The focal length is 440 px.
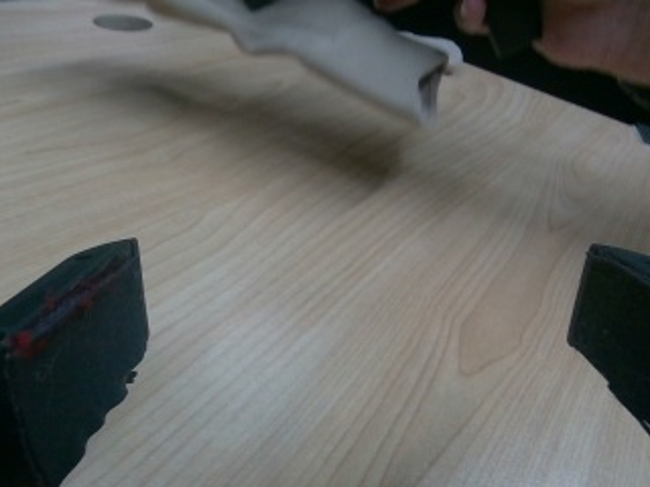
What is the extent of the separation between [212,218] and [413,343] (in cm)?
10.7

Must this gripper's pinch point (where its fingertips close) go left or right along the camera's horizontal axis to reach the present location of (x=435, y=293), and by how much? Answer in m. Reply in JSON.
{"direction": "right", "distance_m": 0.041}

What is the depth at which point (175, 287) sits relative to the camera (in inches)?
6.73

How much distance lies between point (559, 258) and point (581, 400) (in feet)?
0.289

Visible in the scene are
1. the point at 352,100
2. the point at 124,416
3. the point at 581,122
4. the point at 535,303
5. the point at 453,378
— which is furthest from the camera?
the point at 581,122

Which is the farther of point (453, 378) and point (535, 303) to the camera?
point (535, 303)

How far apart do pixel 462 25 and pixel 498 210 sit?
102 mm

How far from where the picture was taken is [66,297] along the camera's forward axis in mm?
65

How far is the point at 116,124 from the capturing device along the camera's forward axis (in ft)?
0.840

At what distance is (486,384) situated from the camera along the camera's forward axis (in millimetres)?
161

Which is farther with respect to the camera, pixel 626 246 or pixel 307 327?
pixel 626 246

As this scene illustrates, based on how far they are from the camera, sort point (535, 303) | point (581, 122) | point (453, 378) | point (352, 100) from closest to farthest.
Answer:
1. point (453, 378)
2. point (535, 303)
3. point (352, 100)
4. point (581, 122)

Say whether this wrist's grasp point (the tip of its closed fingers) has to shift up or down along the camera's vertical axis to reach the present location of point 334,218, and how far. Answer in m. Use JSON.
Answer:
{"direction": "up", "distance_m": 0.020}

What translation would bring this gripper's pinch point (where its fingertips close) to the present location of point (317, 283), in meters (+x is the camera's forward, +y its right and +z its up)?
(0.072, -0.011, -0.009)

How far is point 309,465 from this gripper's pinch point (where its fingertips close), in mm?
60

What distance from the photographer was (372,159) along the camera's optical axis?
0.277 m

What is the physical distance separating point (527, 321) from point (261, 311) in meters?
0.113

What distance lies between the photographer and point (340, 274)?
19.3 cm

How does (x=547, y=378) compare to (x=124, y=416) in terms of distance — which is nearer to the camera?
(x=124, y=416)

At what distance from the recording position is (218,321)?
16.2cm

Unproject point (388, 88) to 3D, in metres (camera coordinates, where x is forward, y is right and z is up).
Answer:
(0.216, 0.031, 0.076)

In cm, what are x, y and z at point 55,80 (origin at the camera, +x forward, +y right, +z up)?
(28.7, -17.9, 10.8)

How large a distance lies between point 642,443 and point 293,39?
223 mm

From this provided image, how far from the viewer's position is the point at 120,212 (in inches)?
7.80

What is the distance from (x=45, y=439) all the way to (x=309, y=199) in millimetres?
182

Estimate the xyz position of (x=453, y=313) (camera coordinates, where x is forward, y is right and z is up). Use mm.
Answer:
(186, 54, -29)

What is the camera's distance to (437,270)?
20.6cm
